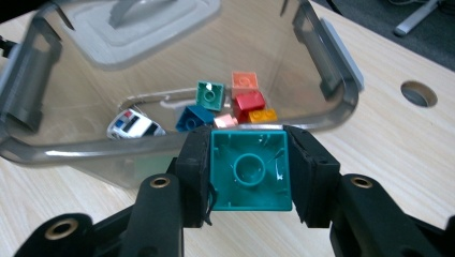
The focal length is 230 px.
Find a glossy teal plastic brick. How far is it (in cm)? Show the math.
Position in the image: (250, 179)
Opposite edges: (251, 131), (251, 210)
Size in pixels = 210 - 131 = 79 px
Actual size ≈ 3.0 cm
Depth = focal length · actual size / size in pixels = 230 · 3.0 / 79 = 8.7 cm
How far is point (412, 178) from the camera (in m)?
0.269
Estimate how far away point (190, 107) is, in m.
0.263
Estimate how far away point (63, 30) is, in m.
0.207
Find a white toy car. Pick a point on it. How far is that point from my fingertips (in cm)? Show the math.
Where the fingertips would meet: pixel (245, 141), depth ≈ 11.2 cm
White toy car: pixel (131, 125), depth ≈ 23.8 cm
Forward = object depth - fingertip depth = 23.8 - 11.2 = 12.6 cm
Right of the fingertips ≈ -10.6 cm
Down from the fingertips ≈ -0.9 cm
Distance = √(forward² + right² + down²) = √(12.6² + (-10.6)² + (-0.9)²) = 16.5 cm
